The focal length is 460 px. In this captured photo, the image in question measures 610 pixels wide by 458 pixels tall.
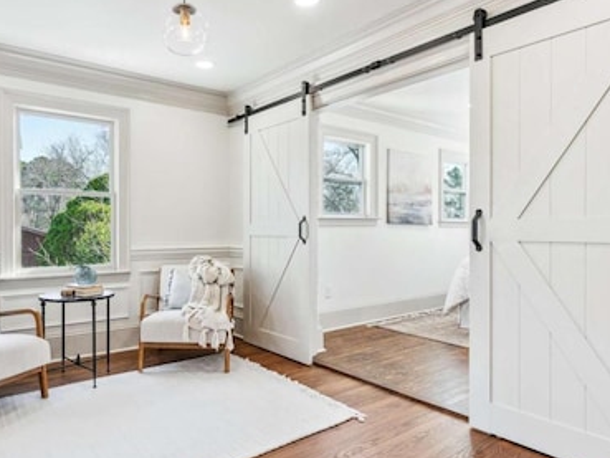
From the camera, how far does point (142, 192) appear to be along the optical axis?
4.30 m

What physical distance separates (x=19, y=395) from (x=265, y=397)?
1701 mm

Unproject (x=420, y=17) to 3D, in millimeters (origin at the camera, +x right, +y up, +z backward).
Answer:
(722, 1355, -3110)

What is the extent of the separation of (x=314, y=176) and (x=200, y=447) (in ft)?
7.81

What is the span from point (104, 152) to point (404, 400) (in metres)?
3.34

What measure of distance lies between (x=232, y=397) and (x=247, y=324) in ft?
5.12

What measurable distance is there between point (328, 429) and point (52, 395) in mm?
1898

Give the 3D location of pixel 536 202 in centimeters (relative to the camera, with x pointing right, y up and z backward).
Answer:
(118, 13, -252)

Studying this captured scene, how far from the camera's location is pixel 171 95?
448cm

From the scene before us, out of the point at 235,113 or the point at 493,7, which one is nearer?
the point at 493,7

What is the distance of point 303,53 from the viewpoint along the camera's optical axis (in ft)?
12.7

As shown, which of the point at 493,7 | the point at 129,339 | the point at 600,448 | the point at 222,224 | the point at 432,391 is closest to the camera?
the point at 600,448

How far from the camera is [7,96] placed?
3.54 m

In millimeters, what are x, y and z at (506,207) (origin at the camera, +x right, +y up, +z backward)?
(1083, 109, -2641)

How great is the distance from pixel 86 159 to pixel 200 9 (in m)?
1.87

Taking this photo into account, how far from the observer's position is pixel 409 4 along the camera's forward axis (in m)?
3.08

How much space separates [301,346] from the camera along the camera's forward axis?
3.94 metres

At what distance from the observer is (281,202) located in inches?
166

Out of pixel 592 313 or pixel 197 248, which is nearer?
pixel 592 313

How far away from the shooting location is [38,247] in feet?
12.3

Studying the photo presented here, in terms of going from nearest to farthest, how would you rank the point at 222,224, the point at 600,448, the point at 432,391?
the point at 600,448 < the point at 432,391 < the point at 222,224

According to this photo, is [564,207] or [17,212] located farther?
[17,212]

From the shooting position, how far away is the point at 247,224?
4647 millimetres
